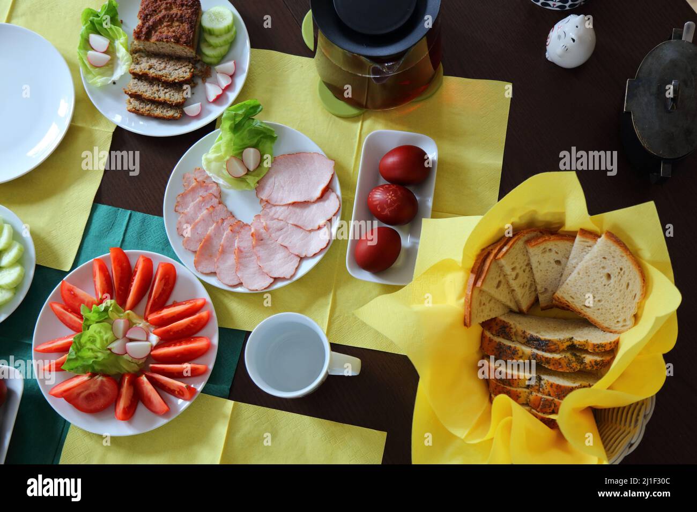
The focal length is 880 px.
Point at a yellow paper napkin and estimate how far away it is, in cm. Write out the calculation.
Location: (230, 439)
Opposite edges: (63, 444), (384, 436)
Size in the image = √((384 - 63)² + (444 - 436)²) = 321 px
Physical size ≈ 32.7 cm
Distance = focal length × physical size / size in the image = 880 × 32.7 / 321 = 89.6 cm
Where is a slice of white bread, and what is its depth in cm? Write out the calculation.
Location: (551, 332)
Opposite edges: (483, 324), (618, 342)
Size in the image = √((618 - 483)² + (342 - 324)²) = 136 px
Physical size ≈ 12.7 cm
Distance = focal length × physical size / size in the image = 880 × 12.7 / 136 = 82.2 cm
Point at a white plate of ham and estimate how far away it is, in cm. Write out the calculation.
Location: (255, 216)
Opposite edges: (170, 240), (340, 192)
Size in the image = √((340 - 170)² + (240 - 192)²) = 177 px
Physical size ≈ 18.4 cm
Distance = focal length × physical size / size in the image = 880 × 18.4 / 177 = 91.5 cm
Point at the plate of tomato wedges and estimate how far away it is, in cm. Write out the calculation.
Location: (125, 342)
Opposite edges: (58, 413), (190, 272)
Size in the image = √((190 - 58)² + (413 - 272)²) = 193 px
Physical size ≈ 19.6 cm
Distance = focal length × physical size / size in the image = 880 × 19.6 / 193 = 89.4 cm
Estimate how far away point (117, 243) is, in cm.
94.2
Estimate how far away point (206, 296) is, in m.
0.904
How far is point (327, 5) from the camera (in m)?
0.821
